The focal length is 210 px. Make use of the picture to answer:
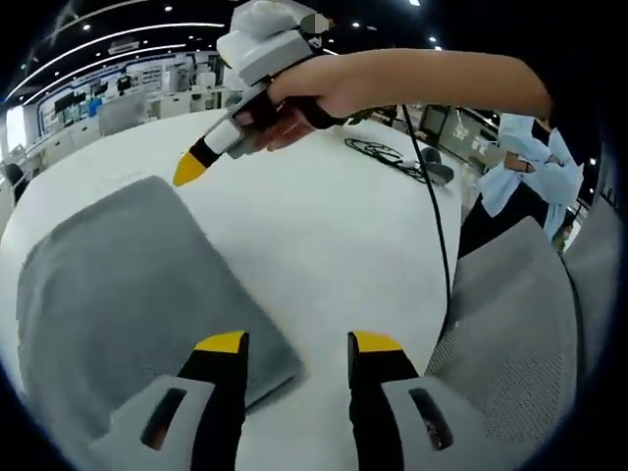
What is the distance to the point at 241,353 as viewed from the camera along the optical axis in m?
0.082

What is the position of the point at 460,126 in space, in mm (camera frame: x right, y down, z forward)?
(4495, -3274, 4086)

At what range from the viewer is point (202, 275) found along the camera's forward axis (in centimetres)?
19.3

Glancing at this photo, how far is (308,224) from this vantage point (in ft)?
0.945

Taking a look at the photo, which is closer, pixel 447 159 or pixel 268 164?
pixel 268 164

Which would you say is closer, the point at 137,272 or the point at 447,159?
the point at 137,272

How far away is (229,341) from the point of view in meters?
0.089

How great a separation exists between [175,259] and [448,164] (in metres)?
1.422

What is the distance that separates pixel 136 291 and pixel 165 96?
2.750m

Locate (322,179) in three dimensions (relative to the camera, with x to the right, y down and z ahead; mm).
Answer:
(34, -120, 404)

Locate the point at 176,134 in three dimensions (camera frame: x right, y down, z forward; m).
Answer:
(-0.416, -0.336, 0.514)

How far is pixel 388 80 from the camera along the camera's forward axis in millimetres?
116

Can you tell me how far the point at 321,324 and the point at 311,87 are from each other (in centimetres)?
20.7

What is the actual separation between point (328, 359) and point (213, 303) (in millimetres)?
115

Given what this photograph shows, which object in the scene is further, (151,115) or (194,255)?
(151,115)

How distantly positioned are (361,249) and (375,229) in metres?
0.062

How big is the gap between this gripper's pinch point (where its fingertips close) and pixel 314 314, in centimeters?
7.0

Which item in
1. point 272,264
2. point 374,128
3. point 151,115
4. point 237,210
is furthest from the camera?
point 151,115

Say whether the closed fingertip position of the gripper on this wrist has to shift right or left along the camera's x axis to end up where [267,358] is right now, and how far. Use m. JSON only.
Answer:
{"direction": "left", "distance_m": 0.028}

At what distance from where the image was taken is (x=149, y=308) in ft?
0.488

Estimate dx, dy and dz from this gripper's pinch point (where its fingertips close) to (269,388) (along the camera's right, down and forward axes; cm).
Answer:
(-2.5, 6.5, 0.6)

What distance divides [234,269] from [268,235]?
0.067 m

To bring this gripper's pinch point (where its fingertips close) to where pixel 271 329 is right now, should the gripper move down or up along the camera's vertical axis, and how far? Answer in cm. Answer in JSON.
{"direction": "down", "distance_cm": 2.8}

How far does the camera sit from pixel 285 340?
16.4 cm

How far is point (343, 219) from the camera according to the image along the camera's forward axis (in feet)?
1.031

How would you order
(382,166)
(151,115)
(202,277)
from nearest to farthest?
(202,277) < (382,166) < (151,115)

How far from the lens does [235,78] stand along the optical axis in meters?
2.474
